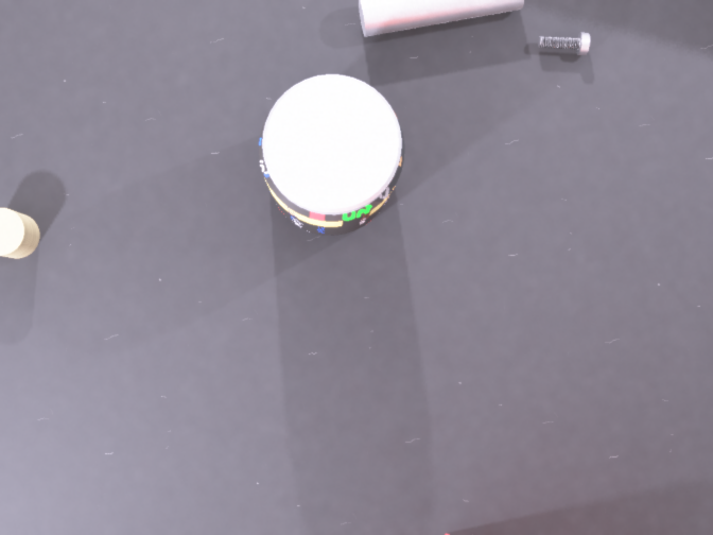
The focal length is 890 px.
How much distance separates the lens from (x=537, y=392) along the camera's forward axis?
61.7 centimetres

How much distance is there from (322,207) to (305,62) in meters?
0.163

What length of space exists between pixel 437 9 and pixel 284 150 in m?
0.174

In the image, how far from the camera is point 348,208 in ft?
1.660

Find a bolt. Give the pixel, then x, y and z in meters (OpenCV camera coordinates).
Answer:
(568, 42), at (0.146, -0.155, 0.620)

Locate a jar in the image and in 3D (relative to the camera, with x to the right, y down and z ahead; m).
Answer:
(331,154), at (-0.014, -0.064, 0.506)

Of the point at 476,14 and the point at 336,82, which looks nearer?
the point at 336,82

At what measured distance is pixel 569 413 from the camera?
61.7 centimetres

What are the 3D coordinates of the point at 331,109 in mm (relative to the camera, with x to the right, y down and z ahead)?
(-14, -90, 508)

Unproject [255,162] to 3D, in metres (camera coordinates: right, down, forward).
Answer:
(-0.070, -0.072, 0.618)

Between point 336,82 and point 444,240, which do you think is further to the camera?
point 444,240

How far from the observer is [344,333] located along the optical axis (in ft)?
2.014

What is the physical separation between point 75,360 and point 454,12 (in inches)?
13.79

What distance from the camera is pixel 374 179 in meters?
0.506

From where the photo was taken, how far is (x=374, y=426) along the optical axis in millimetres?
611

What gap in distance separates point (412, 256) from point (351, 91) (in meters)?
0.149

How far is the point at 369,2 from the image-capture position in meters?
0.601

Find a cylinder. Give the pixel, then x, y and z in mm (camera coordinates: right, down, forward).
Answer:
(7, 233), at (-227, -22, 577)

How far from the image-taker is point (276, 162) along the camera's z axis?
0.505 m

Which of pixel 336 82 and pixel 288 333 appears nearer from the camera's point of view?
pixel 336 82
